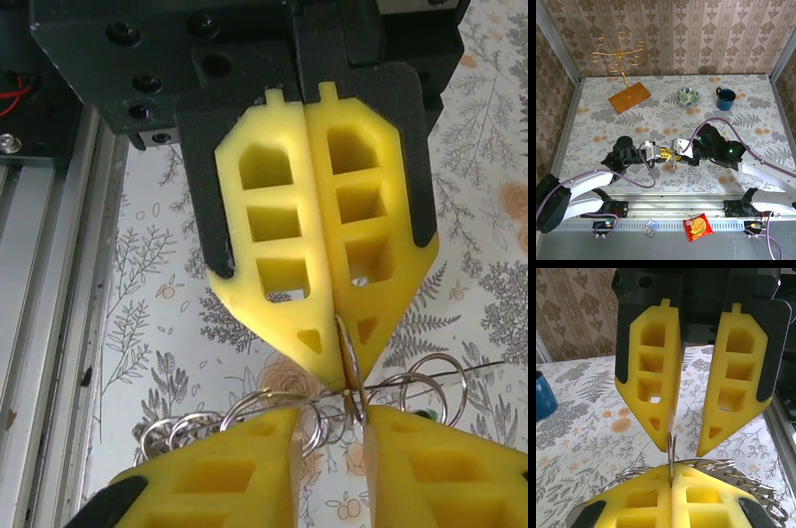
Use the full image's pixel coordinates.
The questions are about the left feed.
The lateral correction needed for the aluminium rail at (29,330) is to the left.
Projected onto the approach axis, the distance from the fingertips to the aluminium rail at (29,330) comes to 14.6 centimetres.
